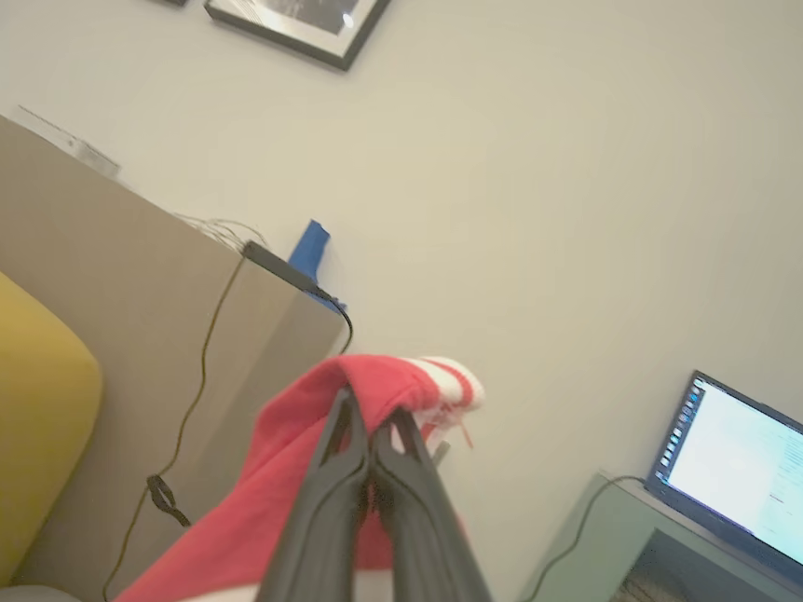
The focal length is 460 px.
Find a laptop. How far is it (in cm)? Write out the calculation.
Pixel: (768, 475)
Edges: (735, 545), (802, 425)
Size in the image = √((802 − 735)² + (545 − 425)²) = 137 px
True size ≈ 22.9 cm
Depth = focal length × true size / size in the image = 460 × 22.9 / 137 = 76.9 cm
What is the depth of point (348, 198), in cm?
96.7
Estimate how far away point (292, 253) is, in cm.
98.0
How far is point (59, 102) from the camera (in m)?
1.180
